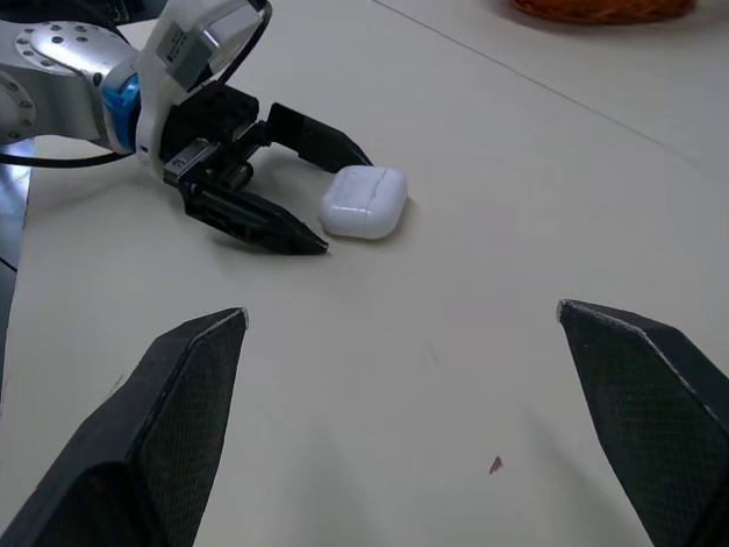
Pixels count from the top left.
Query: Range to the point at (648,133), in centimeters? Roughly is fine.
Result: Roughly 31 centimeters from the viewpoint.
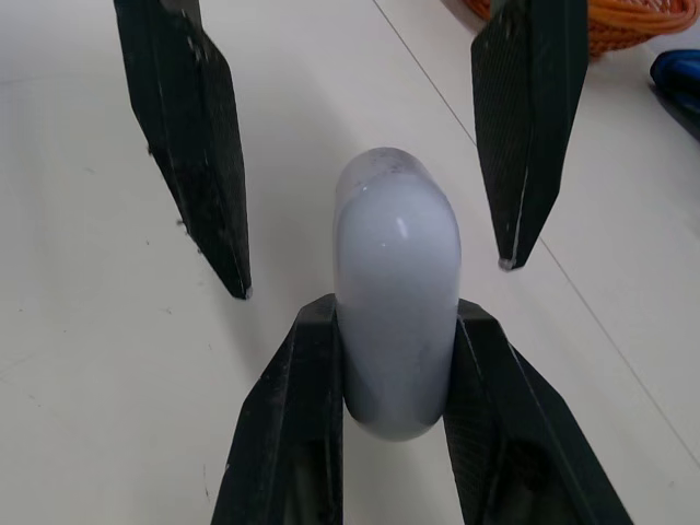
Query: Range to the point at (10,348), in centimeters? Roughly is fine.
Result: Roughly 15 centimeters from the viewpoint.
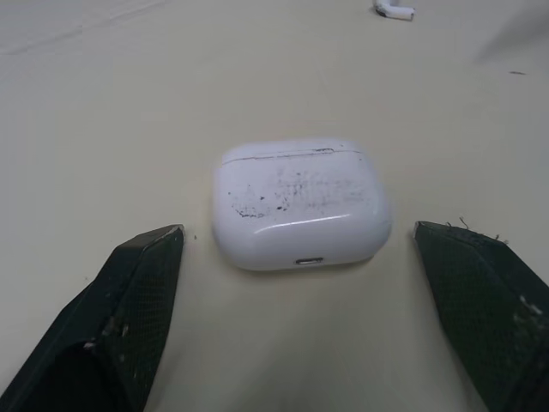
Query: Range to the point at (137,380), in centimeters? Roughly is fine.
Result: Roughly 6 centimeters from the viewpoint.
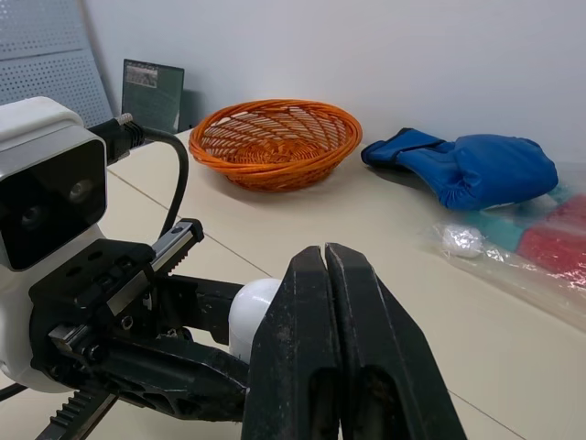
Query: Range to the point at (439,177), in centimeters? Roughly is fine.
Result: Roughly 51 centimeters from the viewpoint.
